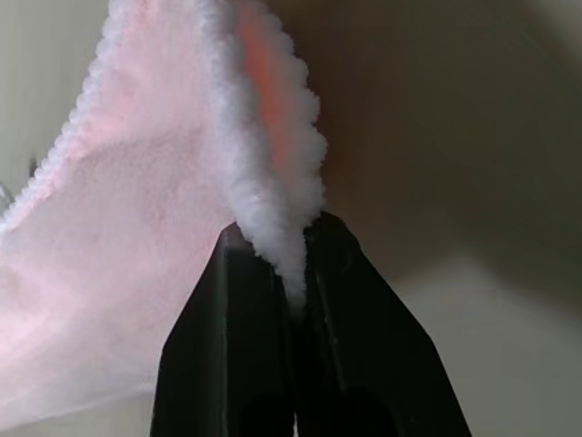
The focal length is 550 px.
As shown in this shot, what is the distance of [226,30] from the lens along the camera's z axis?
0.321ft

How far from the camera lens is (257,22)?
0.348 feet

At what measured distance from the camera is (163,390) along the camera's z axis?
63 millimetres

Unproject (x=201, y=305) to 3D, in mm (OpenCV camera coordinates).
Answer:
(-11, 11, 69)

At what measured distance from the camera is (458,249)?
0.10 meters

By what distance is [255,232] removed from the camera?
0.248 ft

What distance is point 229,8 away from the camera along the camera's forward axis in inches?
4.05

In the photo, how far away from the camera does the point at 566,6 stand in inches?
3.37

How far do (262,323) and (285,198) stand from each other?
21 millimetres

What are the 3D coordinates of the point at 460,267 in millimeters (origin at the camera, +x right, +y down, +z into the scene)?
(29, 8, 100)

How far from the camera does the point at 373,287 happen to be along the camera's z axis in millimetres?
73

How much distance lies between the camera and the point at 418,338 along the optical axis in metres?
0.07

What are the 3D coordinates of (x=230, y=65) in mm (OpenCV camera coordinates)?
(-10, -26, 92)

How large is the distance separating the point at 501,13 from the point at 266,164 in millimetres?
48
